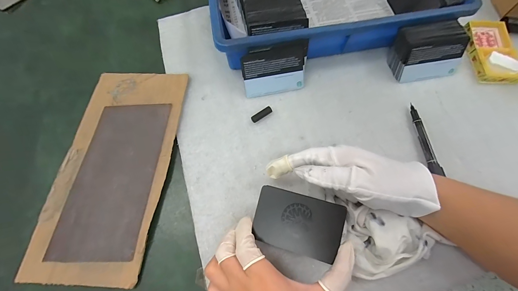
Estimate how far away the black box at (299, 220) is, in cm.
23.0
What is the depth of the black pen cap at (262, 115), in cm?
32.1
